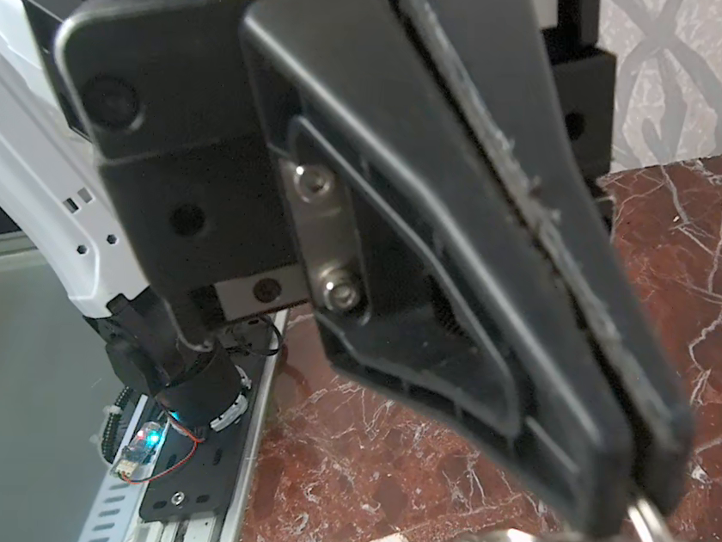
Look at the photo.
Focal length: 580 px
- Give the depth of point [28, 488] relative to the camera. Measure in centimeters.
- 55.6 cm
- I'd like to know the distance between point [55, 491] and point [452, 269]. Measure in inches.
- 22.5 in
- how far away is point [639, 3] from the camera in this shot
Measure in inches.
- 23.5 in
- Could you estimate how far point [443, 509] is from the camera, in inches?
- 16.5 in
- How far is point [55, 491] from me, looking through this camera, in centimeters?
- 54.5 cm
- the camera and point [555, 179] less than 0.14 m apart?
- Yep
